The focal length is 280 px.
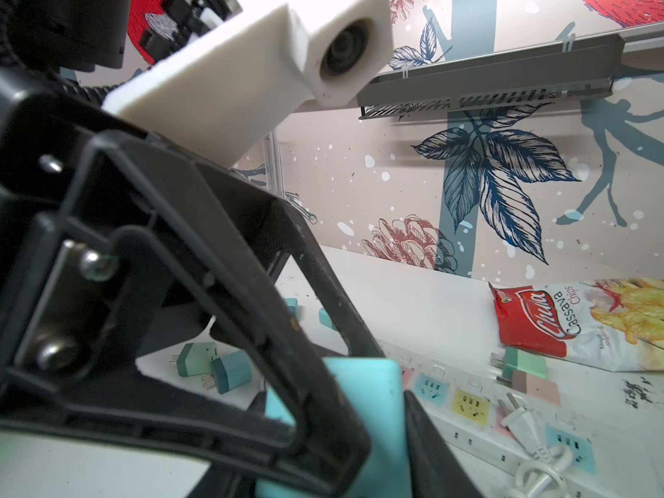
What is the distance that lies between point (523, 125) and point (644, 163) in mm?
195

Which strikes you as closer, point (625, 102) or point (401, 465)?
point (401, 465)

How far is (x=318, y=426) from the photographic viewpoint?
0.06 metres

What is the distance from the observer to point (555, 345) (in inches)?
15.37

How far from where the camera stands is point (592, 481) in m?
0.23

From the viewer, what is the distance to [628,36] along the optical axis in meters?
0.41

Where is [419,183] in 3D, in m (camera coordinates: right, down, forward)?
(0.220, -0.156, 0.705)

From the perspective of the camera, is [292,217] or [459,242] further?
[459,242]

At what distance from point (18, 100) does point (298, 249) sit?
0.08 metres

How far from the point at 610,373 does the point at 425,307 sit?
260 mm

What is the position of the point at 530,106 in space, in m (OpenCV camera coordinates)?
(0.387, -0.261, 0.538)

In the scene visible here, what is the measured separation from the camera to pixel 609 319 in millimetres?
391

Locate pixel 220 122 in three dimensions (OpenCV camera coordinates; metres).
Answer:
(-0.040, -0.043, 0.101)

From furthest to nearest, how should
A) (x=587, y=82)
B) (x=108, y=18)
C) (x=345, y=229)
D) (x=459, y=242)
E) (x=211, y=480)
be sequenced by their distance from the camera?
(x=345, y=229)
(x=459, y=242)
(x=587, y=82)
(x=108, y=18)
(x=211, y=480)

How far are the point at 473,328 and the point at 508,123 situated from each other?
15.65 inches

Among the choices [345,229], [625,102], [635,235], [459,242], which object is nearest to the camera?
[625,102]

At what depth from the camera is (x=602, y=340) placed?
38.4 centimetres

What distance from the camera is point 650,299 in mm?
396

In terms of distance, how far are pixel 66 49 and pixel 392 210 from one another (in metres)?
0.71

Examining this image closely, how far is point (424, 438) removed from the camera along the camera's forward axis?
2.72 inches

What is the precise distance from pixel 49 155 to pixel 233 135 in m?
0.06

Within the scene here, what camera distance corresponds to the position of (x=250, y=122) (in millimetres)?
107

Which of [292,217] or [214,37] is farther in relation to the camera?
[292,217]
